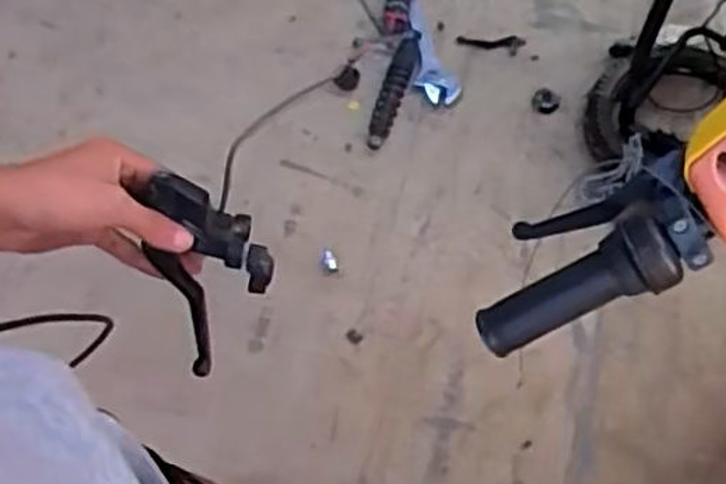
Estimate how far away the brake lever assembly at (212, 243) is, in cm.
63.4
